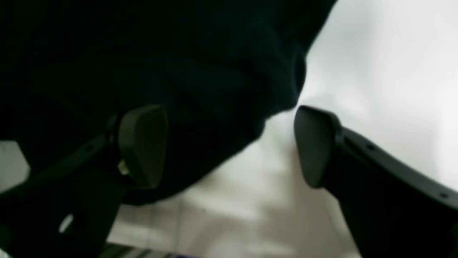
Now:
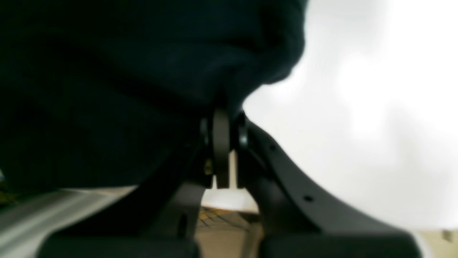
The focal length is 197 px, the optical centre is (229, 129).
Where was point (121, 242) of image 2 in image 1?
on the gripper
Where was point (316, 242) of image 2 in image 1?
on the gripper
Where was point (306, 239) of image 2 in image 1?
on the gripper
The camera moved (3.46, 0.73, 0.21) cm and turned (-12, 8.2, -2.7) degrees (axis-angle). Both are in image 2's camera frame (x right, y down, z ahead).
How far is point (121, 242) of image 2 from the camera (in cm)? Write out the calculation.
In image 1: it moves with the camera, so can't triangulate
Depth ≈ 3.9 cm
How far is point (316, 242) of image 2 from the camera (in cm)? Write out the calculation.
In image 1: it moves with the camera, so can't triangulate
Depth ≈ 3.8 cm
